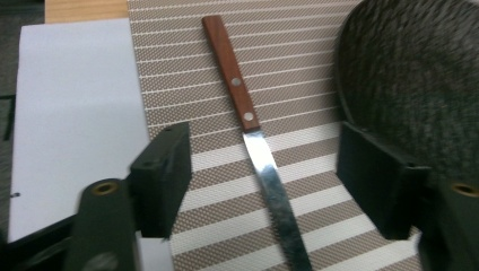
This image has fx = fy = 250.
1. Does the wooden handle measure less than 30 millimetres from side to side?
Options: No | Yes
Yes
